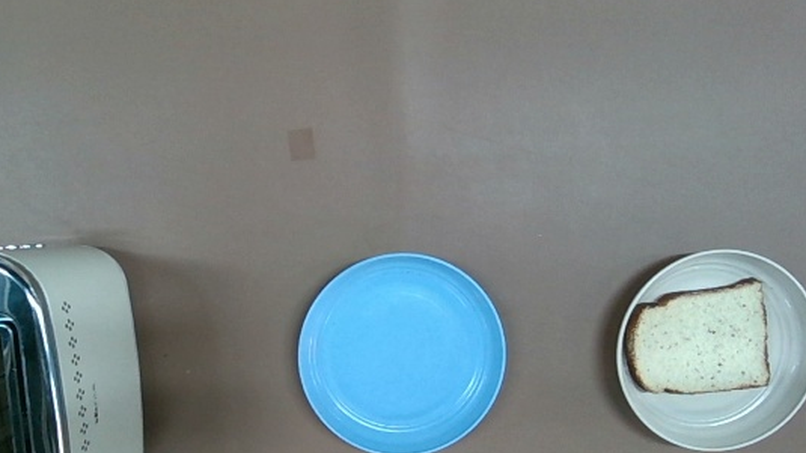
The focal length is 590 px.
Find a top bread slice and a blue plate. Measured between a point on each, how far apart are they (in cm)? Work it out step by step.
Top bread slice: at (699, 340), depth ≈ 56.2 cm
Blue plate: at (403, 358), depth ≈ 57.3 cm
Difference in the image plane ≈ 28.8 cm
Depth difference = 57.3 - 56.2 = 1.1 cm
Straight-line distance = sqrt(difference in the image plane^2 + depth difference^2) = sqrt(28.8^2 + 1.1^2) = 28.8 cm
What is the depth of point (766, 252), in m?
0.573
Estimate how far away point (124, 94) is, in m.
0.558
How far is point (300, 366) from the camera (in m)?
0.557
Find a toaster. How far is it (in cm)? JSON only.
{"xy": [20, 333], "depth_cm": 39.5}
